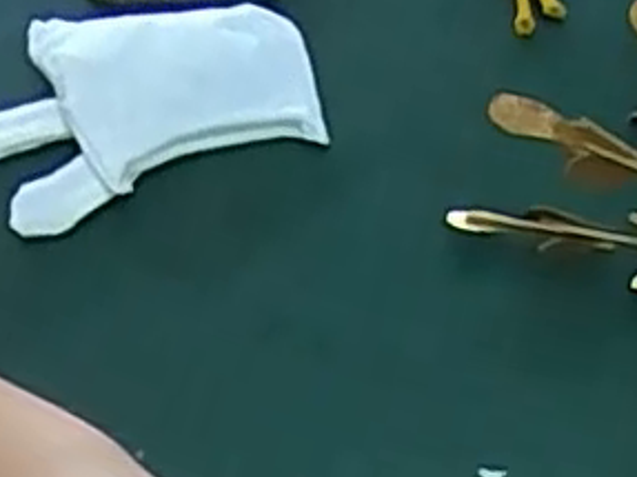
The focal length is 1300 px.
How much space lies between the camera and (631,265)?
0.381 m

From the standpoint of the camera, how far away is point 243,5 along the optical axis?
45.3 cm

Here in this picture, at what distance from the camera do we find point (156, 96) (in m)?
0.437

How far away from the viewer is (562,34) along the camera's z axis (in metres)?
0.456

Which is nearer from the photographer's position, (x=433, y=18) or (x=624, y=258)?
(x=624, y=258)

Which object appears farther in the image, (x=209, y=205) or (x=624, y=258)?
(x=209, y=205)

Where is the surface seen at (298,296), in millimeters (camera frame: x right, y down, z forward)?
(-6, 18, 404)

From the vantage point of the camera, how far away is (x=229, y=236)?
419 mm

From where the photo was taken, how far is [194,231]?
41.9 cm

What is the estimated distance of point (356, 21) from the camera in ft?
1.518

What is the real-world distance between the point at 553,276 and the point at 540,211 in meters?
0.021

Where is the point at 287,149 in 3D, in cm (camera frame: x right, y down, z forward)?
(-1.0, -3.0, 43.2)

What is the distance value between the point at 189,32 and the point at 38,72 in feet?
0.175

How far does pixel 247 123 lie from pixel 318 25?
55mm

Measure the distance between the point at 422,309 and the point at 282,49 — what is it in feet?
0.358

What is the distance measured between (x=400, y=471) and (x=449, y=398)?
1.04 inches

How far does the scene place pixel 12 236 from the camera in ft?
1.361

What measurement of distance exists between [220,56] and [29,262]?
9.5 cm

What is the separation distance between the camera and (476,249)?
15.65 inches

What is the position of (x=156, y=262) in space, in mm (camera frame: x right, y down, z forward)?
(-51, 8, 413)

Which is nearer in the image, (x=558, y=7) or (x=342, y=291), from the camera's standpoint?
(x=342, y=291)
